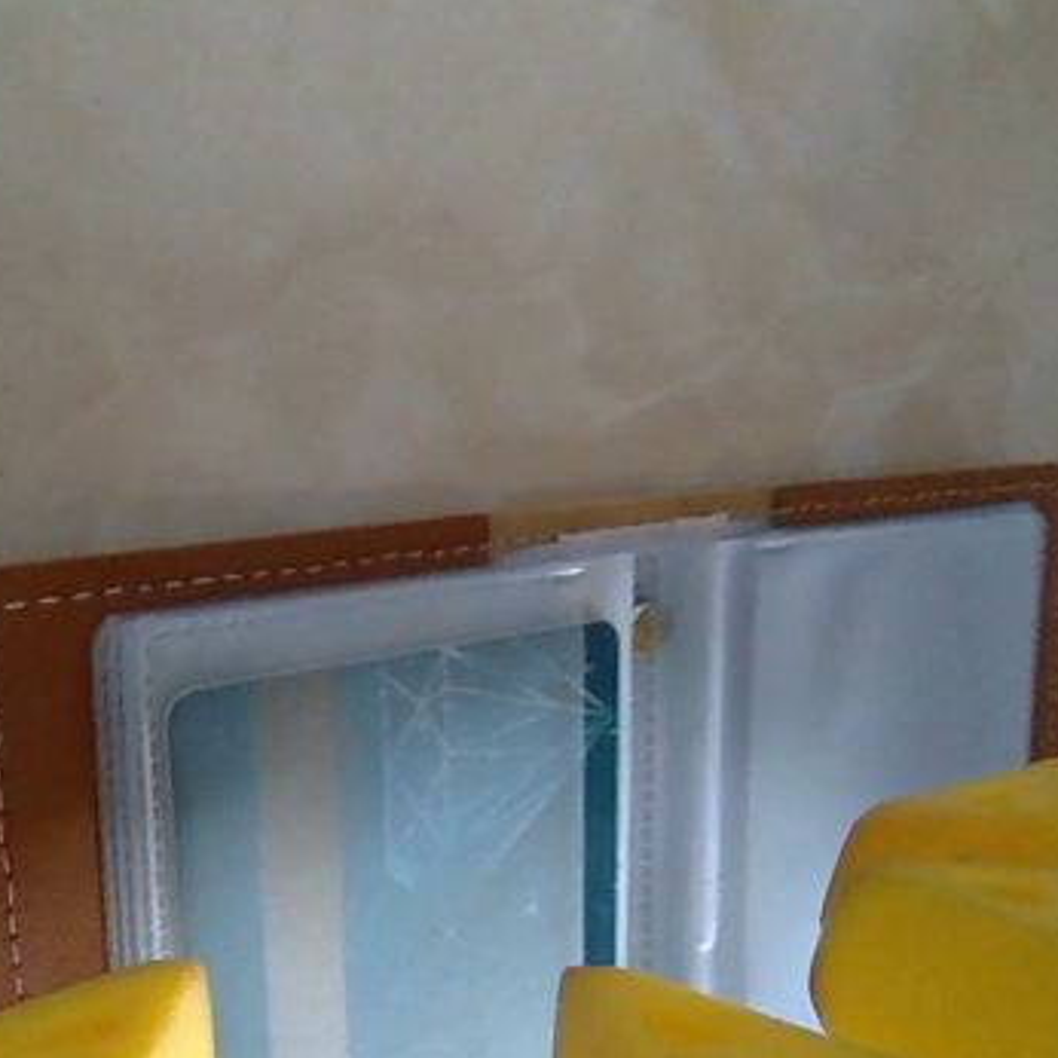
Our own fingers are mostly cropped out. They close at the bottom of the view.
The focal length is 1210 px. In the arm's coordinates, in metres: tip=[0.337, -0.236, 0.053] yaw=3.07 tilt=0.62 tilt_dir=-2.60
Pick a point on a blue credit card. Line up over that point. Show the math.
Blue credit card: at (399, 827)
Where the gripper would land: (242, 909)
Gap right in the image ≈ 0.017 m
Gap up in the image ≈ 0.006 m
Image right, in the arm's axes = (cos(yaw), sin(yaw)) = (cos(3.07), sin(3.07)) = (-0.997, 0.072)
Image up, in the arm's axes = (-sin(yaw), cos(yaw)) = (-0.072, -0.997)
Move = gap right × image right + gap up × image up = 0.017 × (-0.997, 0.072) + 0.006 × (-0.072, -0.997) = (-0.017, -0.005) m
New position = tip + move = (0.337, -0.236) + (-0.017, -0.005) = (0.320, -0.241) m
Length of the move = √((-0.017)² + (-0.005)²) = 0.018 m
Lined up already (within 0.02 m)? 0.018 < 0.02, so yes
